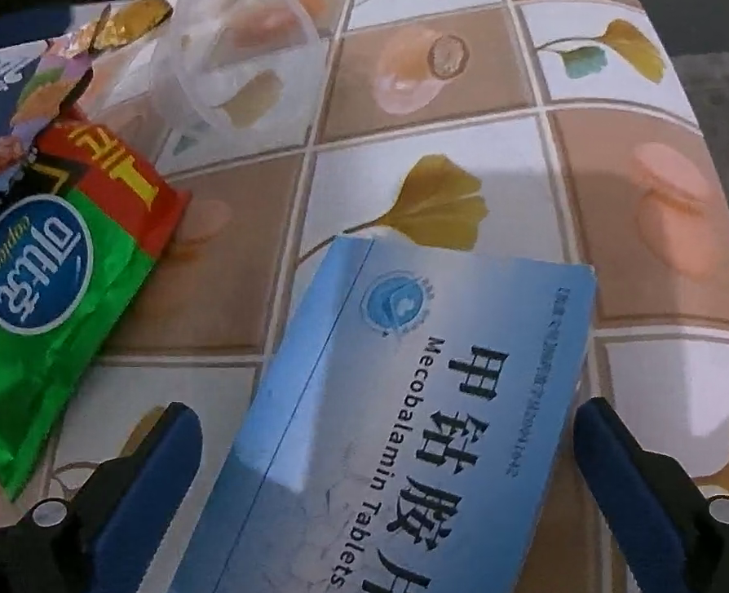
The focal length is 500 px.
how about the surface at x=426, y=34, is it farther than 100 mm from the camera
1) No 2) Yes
2) Yes
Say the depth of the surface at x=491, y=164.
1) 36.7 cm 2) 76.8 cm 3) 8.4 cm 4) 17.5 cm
4) 17.5 cm
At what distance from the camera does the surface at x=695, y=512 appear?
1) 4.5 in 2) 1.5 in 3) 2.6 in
3) 2.6 in
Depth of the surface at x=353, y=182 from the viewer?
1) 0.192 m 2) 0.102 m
1) 0.192 m
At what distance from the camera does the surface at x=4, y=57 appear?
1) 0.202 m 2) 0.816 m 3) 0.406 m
1) 0.202 m
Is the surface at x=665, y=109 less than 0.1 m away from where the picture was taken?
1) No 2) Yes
1) No
